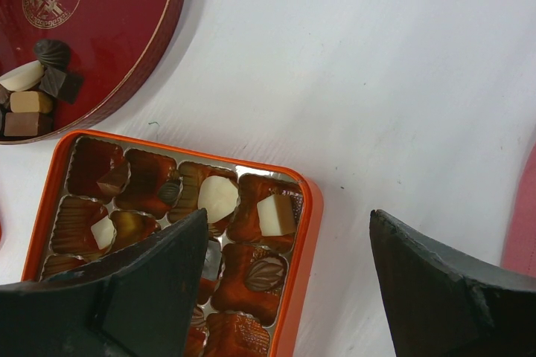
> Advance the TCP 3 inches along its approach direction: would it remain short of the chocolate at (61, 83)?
Yes
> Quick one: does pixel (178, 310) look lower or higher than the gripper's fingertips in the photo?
In the photo, pixel (178, 310) appears lower than the gripper's fingertips.
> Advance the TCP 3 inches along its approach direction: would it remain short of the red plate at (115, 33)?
Yes
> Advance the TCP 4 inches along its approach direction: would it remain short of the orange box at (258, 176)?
No
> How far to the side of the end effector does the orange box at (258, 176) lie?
The lateral move that lines the hand up with the orange box at (258, 176) is 20 millimeters left.
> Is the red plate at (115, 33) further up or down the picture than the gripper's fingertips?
In the picture, the red plate at (115, 33) appears further up.
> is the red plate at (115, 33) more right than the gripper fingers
No
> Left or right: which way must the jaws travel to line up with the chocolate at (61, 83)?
The chocolate at (61, 83) lies to the gripper's left.
